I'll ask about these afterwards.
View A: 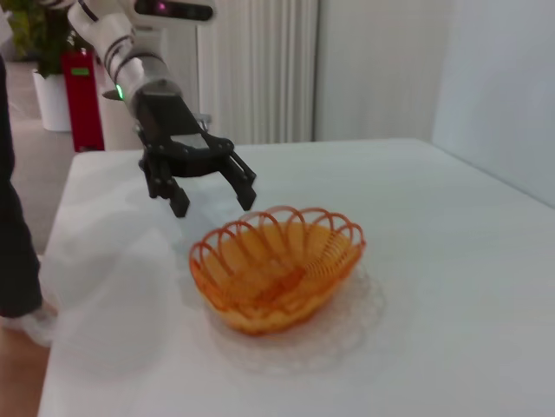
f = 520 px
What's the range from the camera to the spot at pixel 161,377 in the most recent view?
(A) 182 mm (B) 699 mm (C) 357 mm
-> (C) 357 mm
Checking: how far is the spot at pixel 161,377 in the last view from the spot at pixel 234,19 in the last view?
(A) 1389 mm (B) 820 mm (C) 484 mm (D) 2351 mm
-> (A) 1389 mm
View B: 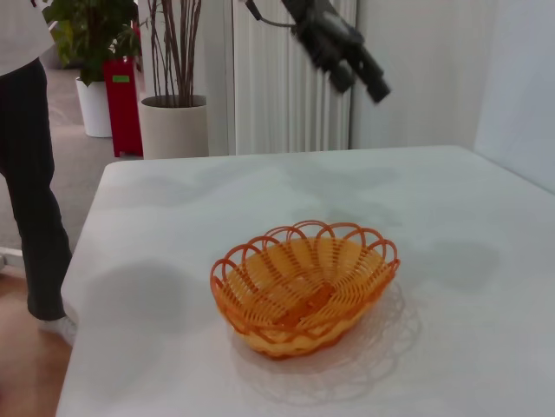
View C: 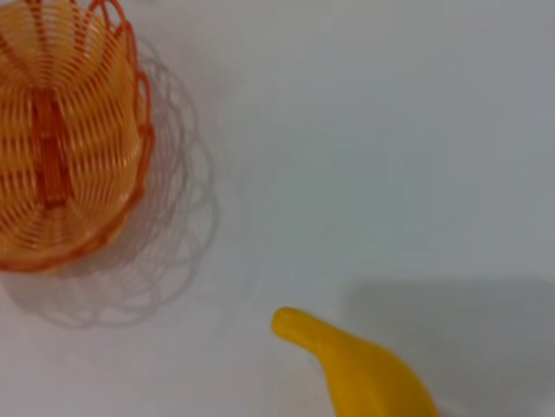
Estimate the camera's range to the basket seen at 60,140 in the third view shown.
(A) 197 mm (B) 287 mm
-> (B) 287 mm
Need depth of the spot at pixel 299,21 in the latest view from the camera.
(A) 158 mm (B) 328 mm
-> (B) 328 mm
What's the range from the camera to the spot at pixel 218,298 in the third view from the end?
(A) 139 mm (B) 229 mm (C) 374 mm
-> (C) 374 mm
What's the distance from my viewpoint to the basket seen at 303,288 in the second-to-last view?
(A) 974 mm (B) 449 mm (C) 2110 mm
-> (B) 449 mm
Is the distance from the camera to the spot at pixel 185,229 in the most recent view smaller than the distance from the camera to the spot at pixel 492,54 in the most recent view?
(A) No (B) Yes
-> (B) Yes
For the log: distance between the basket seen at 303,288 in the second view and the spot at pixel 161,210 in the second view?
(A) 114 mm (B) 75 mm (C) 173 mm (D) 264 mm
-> (D) 264 mm
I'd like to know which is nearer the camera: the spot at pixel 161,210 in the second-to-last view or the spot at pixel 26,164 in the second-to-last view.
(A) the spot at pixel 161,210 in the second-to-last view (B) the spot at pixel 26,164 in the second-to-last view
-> (A) the spot at pixel 161,210 in the second-to-last view
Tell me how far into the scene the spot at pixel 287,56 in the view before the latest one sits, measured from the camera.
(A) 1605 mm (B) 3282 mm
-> (A) 1605 mm
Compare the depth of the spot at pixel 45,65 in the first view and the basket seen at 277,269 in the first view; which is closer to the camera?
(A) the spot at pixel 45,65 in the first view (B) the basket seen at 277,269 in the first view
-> (B) the basket seen at 277,269 in the first view
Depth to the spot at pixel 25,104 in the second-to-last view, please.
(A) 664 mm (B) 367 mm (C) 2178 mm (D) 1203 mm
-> (D) 1203 mm
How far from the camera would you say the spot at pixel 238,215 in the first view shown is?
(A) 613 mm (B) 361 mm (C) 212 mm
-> (A) 613 mm
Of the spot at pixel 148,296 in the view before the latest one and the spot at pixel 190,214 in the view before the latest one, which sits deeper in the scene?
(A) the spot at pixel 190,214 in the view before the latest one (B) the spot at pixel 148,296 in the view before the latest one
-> (A) the spot at pixel 190,214 in the view before the latest one
